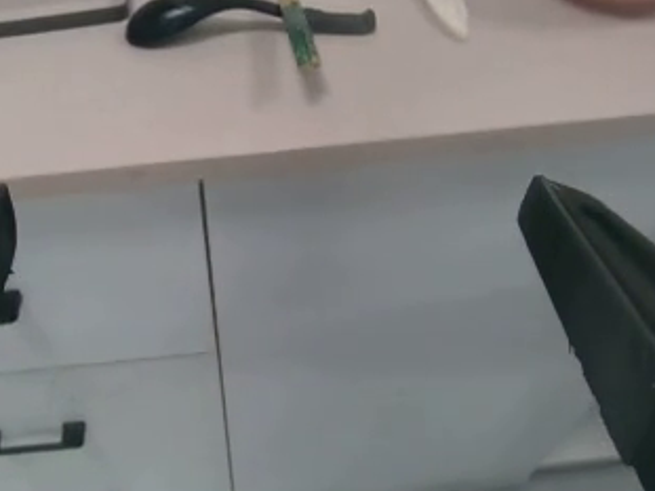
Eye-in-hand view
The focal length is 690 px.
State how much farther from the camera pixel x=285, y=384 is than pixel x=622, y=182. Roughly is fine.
16 cm
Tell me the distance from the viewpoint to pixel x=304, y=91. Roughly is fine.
42 cm
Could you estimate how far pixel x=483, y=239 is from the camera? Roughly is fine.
52 cm
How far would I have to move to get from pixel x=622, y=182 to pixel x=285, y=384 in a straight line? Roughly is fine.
33 cm
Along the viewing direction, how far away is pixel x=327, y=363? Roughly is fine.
64 cm
